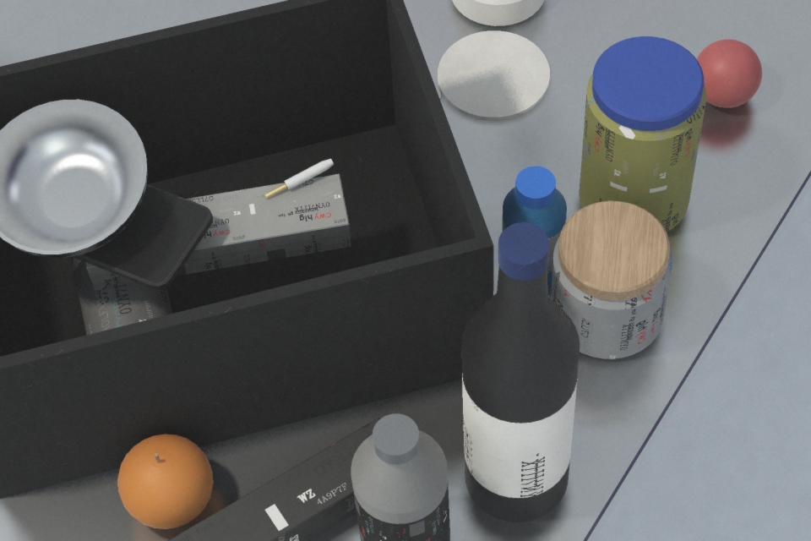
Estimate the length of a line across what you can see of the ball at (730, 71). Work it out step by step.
True size ≈ 5.5 cm
Edge pixels: (724, 40), (738, 105)
Apparent size = √((738 − 724)² + (105 − 40)²) = 66 px
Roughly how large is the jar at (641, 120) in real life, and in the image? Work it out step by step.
True size ≈ 12.8 cm
Edge pixels: (628, 202), (656, 37)
Apparent size = √((656 − 628)² + (202 − 37)²) = 167 px
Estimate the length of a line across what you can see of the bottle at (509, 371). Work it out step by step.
True size ≈ 7.4 cm
Edge pixels: (462, 367), (577, 377)
Apparent size = √((577 − 462)² + (377 − 367)²) = 115 px
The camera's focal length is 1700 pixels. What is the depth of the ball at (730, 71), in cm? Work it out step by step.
Distance from the camera = focal length × true size / apparent size = 1700 × 5.5 / 66 = 141.7 cm
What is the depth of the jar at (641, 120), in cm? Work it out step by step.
Distance from the camera = focal length × true size / apparent size = 1700 × 12.8 / 167 = 130.3 cm
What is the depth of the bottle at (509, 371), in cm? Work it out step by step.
Distance from the camera = focal length × true size / apparent size = 1700 × 7.4 / 115 = 109.4 cm
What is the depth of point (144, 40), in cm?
126.9
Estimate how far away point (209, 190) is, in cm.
139.8
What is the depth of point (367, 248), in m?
1.36
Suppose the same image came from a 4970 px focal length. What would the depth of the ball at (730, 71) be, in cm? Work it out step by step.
Distance from the camera = focal length × true size / apparent size = 4970 × 5.5 / 66 = 414.2 cm
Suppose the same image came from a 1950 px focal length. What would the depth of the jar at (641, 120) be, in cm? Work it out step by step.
Distance from the camera = focal length × true size / apparent size = 1950 × 12.8 / 167 = 149.5 cm
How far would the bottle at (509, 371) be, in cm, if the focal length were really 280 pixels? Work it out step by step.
Distance from the camera = focal length × true size / apparent size = 280 × 7.4 / 115 = 18.0 cm
